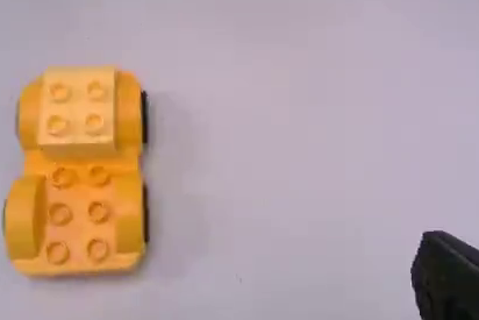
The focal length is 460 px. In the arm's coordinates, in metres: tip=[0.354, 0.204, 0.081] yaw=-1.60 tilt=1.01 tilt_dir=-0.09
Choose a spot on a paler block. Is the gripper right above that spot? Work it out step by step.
Paler block: at (77, 126)
Where the gripper would land: (176, 317)
Gap right in the image ≈ -0.045 m
Gap up in the image ≈ 0.070 m
Image right, in the arm's axes = (cos(yaw), sin(yaw)) = (cos(-1.60), sin(-1.60)) = (-0.029, -1.000)
Image up, in the arm's axes = (-sin(yaw), cos(yaw)) = (1.000, -0.029)
Move = gap right × image right + gap up × image up = -0.045 × (-0.029, -1.000) + 0.070 × (1.000, -0.029) = (0.071, 0.043) m
New position = tip + move = (0.354, 0.204) + (0.071, 0.043) = (0.425, 0.247) m
Length of the move = √(0.071² + 0.043²) = 0.083 m
Lined up (within 0.02 m)? 0.083 ≥ 0.02, so no
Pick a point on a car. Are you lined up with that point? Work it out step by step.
Car: at (81, 215)
Where the gripper would land: (176, 317)
Gap right in the image ≈ -0.042 m
Gap up in the image ≈ 0.037 m
Image right, in the arm's axes = (cos(yaw), sin(yaw)) = (cos(-1.60), sin(-1.60)) = (-0.029, -1.000)
Image up, in the arm's axes = (-sin(yaw), cos(yaw)) = (1.000, -0.029)
Move = gap right × image right + gap up × image up = -0.042 × (-0.029, -1.000) + 0.037 × (1.000, -0.029) = (0.038, 0.041) m
New position = tip + move = (0.354, 0.204) + (0.038, 0.041) = (0.392, 0.245) m
Length of the move = √(0.038² + 0.041²) = 0.056 m
Lined up (within 0.02 m)? 0.056 ≥ 0.02, so no
